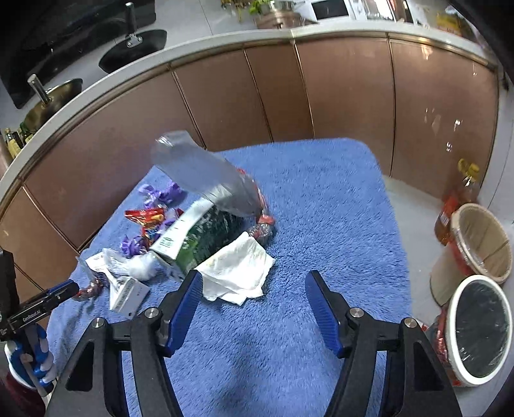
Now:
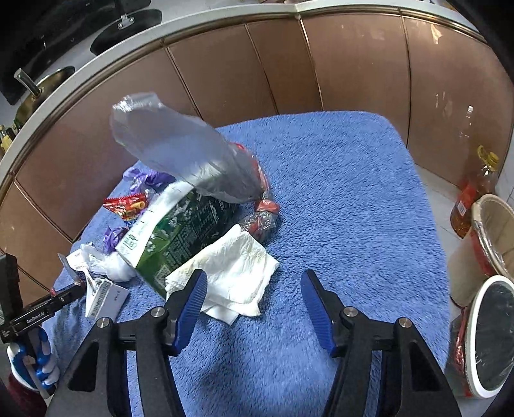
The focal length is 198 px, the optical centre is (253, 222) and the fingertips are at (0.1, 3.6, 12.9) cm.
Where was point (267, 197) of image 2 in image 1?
[265, 213]
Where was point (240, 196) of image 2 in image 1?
[246, 212]
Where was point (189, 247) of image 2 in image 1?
[209, 248]
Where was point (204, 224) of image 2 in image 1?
[219, 232]
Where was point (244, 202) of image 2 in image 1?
[248, 216]
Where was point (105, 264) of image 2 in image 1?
[127, 266]
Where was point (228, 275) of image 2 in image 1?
[238, 268]
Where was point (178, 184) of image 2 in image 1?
[202, 201]
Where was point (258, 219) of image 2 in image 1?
[259, 229]
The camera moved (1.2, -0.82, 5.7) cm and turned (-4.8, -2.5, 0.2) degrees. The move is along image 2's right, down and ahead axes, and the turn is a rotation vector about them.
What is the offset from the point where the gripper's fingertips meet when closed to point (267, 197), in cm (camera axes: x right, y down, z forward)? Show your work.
Match in image 1: (265, 213)
Lens distortion: small
Without the rotation = (265, 213) rotated by (4.8, 2.5, -0.2) degrees = (274, 196)
Disparity in x = 274 - 267 = 7 px, too small to triangulate
Depth by eye ≈ 16.9 cm
Right of the camera = (x - centre x) × depth / focal length = (267 - 253) × 16.9 / 198 = 1.2 cm
Down from the camera = (y - centre y) × depth / focal length = (197 - 222) × 16.9 / 198 = -2.1 cm
From the fingertips = (right, down, depth) - fingertips = (1.2, -2.1, 16.9) - (0.1, 3.6, 12.9) = (1.1, -5.7, 4.0) cm
Between the fingers? no
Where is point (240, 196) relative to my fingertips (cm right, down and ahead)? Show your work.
Match in image 1: (246, 212)
Lens distortion: small
Without the rotation = (246, 212) rotated by (4.8, 2.5, -0.2) degrees = (255, 195)
Disparity in x = 255 - 240 = 15 px
Pixels from centre = 255 - 253 = 2 px
Depth = (focal length × move right - pixels from centre × move ahead) / disparity = (198 × 1.2 - 2 × 5.7) / 15 = (237.6 - 11.4) / 15 = 226.2 / 15 = 15.1 cm
Right of the camera = (x - centre x) × depth / focal length = (240 - 253) × 15.1 / 198 = -1.0 cm
Down from the camera = (y - centre y) × depth / focal length = (196 - 222) × 15.1 / 198 = -2.0 cm
From the fingertips = (right, down, depth) - fingertips = (-1.0, -2.0, 15.1) - (0.1, 3.6, 12.9) = (-1.1, -5.6, 2.2) cm
Between the fingers? no
